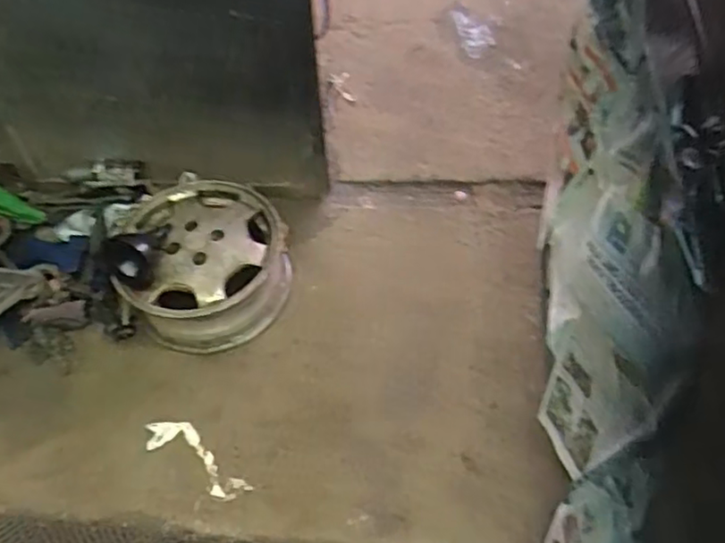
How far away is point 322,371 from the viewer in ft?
4.685

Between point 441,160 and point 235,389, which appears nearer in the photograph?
point 235,389

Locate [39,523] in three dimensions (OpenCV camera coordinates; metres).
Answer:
(-0.631, 0.493, 1.209)

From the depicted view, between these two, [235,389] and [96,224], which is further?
[96,224]

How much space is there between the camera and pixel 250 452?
1.306 m

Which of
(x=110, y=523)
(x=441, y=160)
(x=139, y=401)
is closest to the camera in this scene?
(x=110, y=523)

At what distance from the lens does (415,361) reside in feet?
4.692

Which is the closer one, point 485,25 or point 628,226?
point 628,226

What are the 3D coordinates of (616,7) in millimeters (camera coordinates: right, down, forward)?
(347, -362, 882)

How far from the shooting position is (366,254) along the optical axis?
5.229 ft

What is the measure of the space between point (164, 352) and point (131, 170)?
1.582ft

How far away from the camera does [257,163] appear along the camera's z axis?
159.7 centimetres

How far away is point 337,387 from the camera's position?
1404 mm

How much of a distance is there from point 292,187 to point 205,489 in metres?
0.771

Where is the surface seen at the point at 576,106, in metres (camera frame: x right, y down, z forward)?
(0.343, -0.265, 1.033)

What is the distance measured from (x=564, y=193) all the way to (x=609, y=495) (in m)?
0.482

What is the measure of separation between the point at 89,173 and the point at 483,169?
1051mm

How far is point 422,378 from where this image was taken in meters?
1.403

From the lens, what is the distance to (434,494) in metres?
1.244

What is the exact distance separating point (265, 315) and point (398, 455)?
0.436 m

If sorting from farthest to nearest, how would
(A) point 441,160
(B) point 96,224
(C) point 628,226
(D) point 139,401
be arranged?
1. (A) point 441,160
2. (B) point 96,224
3. (D) point 139,401
4. (C) point 628,226

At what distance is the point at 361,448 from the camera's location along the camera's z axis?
4.310 ft

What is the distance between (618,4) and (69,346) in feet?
4.195
